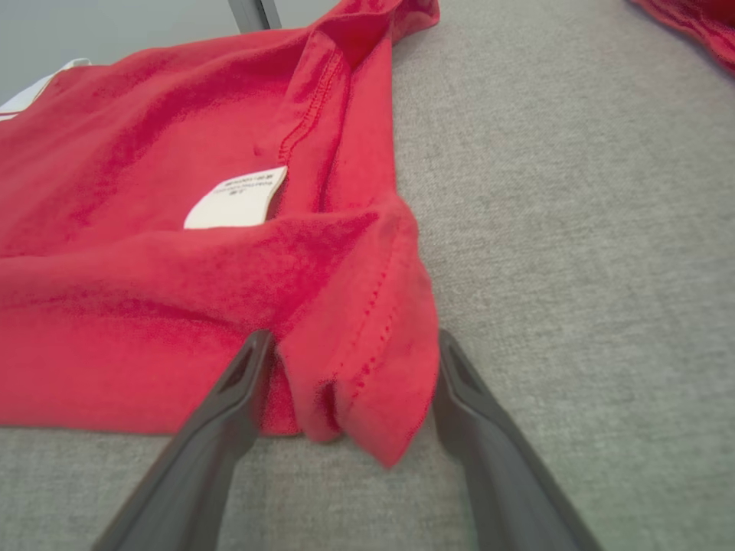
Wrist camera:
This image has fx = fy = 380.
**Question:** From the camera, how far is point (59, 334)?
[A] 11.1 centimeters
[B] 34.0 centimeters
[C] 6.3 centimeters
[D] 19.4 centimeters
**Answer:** A

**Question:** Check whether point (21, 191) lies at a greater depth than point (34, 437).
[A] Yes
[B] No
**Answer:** A

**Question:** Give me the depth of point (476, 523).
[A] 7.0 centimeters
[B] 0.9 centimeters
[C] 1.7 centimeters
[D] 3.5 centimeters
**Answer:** A

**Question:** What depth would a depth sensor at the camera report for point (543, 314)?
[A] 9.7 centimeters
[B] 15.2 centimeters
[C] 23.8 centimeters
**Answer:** A

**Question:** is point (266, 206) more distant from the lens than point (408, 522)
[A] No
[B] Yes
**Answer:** B

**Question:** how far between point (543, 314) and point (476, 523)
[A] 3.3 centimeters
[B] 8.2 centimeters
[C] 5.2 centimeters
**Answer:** C

